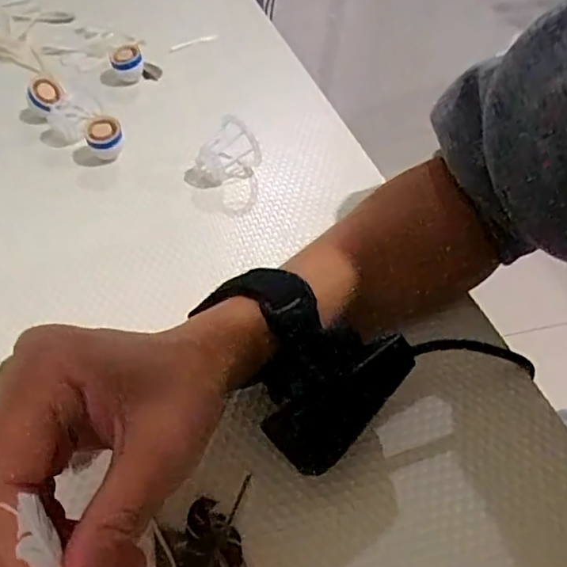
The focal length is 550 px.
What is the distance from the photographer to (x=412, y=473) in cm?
26.2

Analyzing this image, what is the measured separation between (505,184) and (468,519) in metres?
0.159

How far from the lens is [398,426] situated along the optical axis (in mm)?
278

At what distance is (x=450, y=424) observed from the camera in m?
0.283

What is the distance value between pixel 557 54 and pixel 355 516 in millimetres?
224

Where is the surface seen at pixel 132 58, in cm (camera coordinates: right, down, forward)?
(-13.0, -18.5, 48.2)

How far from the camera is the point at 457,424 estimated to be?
0.284m

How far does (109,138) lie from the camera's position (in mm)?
396

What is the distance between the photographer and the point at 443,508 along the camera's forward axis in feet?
0.824

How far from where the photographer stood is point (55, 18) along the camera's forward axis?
0.578 metres

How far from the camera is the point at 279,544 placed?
0.743ft

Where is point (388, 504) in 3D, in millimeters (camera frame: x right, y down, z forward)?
(47, 102, 249)

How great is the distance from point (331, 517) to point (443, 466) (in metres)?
0.063

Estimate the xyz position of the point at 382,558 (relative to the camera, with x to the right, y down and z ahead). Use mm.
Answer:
(42, 119, 231)

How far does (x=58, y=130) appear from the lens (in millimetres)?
422

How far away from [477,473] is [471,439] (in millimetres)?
18

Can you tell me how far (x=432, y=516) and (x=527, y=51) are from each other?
8.63 inches
